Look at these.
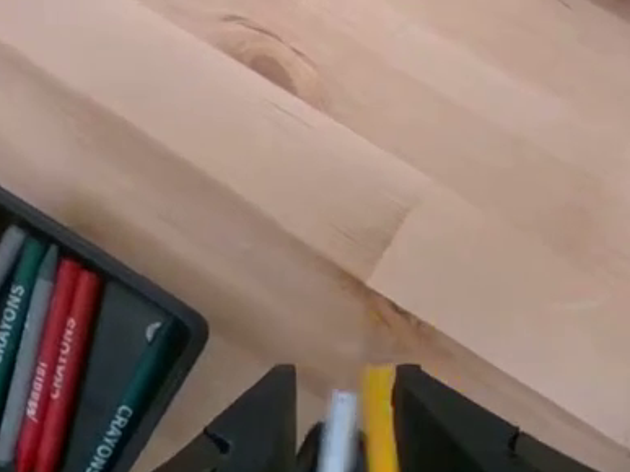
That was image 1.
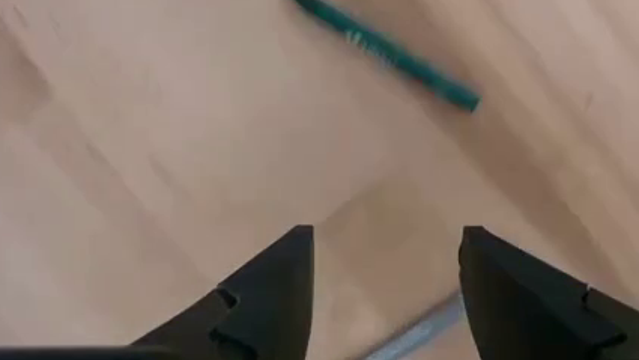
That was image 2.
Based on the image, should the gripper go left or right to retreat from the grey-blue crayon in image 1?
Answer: right
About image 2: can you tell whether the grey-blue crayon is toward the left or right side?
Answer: right
